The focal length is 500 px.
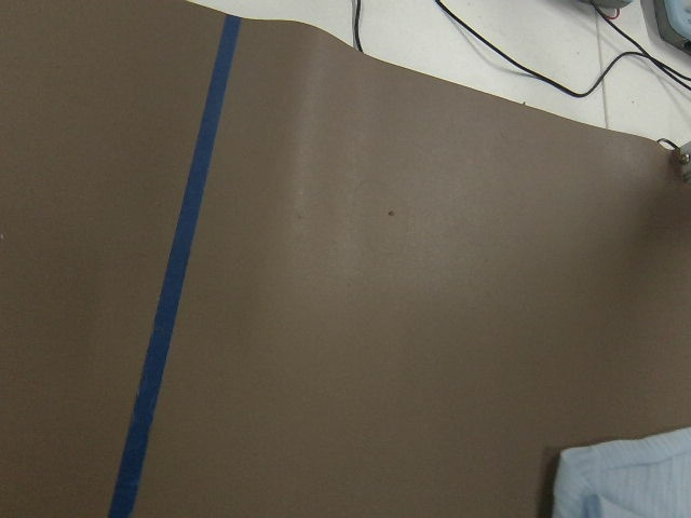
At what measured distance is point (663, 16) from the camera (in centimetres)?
64.0

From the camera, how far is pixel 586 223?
1.209ft

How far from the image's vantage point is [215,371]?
10.28 inches

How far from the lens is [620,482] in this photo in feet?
1.026

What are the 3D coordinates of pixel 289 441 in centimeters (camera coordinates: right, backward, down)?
(-2.9, -26.1, 9.4)

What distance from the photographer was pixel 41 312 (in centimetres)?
24.5

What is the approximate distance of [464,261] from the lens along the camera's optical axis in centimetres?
32.8

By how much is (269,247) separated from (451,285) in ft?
0.386

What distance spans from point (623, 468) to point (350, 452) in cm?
18.2

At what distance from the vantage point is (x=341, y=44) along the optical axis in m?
0.352

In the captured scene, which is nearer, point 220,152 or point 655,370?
point 220,152

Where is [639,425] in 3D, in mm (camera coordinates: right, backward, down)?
(193, -329, 108)

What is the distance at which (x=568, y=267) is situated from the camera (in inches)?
13.82

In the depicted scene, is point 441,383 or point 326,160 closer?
point 441,383

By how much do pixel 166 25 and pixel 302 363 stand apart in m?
0.227

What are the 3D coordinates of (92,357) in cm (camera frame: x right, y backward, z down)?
(-12.4, -24.6, 4.7)

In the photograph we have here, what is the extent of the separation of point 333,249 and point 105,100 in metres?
0.157

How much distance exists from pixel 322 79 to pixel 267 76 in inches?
1.47

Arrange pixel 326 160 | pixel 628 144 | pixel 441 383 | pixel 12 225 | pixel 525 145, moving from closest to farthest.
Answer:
pixel 12 225 → pixel 441 383 → pixel 326 160 → pixel 525 145 → pixel 628 144

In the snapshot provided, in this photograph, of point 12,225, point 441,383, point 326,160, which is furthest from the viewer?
point 326,160

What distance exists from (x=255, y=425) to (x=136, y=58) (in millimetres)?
226

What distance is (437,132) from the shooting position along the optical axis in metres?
0.354
